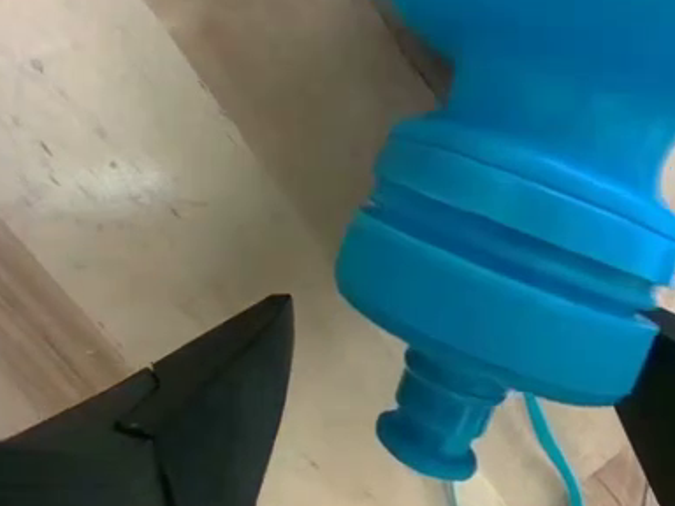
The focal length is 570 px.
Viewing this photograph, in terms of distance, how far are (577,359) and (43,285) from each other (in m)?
0.097

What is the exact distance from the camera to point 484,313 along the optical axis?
0.229ft

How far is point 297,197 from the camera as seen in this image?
4.61 inches

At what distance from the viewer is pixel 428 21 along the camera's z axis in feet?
0.270

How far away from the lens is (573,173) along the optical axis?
6.7 cm

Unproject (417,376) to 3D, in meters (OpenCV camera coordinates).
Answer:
(0.012, 0.018, 0.084)

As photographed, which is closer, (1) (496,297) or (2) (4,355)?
(1) (496,297)

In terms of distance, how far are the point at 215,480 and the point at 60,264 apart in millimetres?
60

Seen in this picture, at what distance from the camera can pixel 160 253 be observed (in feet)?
0.381

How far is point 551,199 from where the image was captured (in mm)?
67

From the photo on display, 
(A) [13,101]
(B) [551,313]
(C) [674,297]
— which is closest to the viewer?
(B) [551,313]

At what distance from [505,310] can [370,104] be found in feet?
0.200

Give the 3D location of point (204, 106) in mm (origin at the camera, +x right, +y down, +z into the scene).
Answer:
(-25, -28, 111)

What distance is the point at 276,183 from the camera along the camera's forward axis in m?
0.116

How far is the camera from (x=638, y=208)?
0.220 ft

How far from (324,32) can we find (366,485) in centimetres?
9.9

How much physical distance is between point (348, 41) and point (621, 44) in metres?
0.059

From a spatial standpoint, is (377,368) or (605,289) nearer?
(605,289)

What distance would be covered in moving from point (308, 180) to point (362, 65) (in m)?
0.025

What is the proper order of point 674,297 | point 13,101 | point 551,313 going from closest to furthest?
point 551,313 → point 13,101 → point 674,297

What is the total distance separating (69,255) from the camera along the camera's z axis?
0.374 ft

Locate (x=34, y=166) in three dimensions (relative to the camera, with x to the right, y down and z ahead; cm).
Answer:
(-5.5, -1.6, 11.0)

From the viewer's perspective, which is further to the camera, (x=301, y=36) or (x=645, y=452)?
(x=301, y=36)
